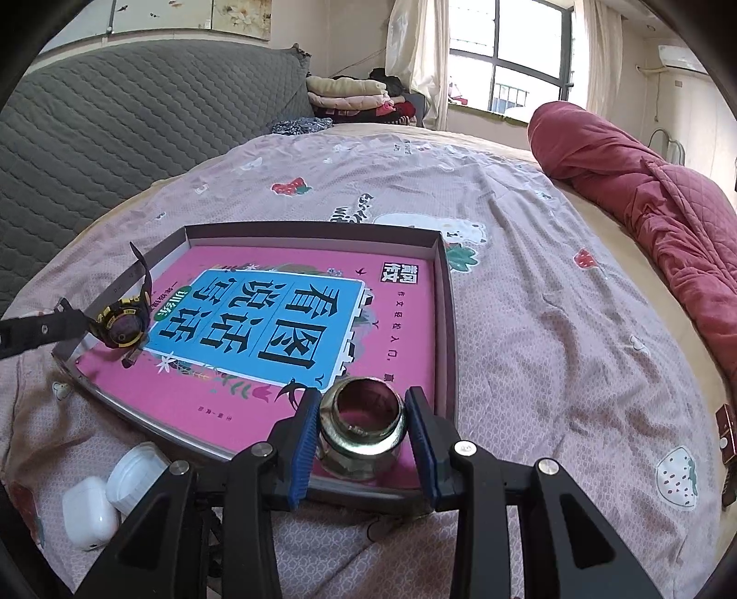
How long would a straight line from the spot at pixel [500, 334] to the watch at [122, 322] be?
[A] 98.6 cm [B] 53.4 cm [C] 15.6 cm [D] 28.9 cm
[D]

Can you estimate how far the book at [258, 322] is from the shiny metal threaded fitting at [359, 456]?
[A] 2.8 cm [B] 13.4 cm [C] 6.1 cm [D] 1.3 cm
[B]

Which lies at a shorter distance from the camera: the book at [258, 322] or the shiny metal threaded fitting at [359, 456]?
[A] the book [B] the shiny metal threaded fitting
[B]

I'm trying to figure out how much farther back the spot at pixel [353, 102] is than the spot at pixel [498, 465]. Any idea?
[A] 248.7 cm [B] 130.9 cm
[B]

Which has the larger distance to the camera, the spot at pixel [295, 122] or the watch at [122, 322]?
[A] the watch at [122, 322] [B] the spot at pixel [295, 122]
[B]

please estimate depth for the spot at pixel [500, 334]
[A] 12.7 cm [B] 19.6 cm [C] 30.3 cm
[B]

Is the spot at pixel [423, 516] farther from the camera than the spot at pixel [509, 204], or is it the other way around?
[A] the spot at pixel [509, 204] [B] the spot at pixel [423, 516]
[A]

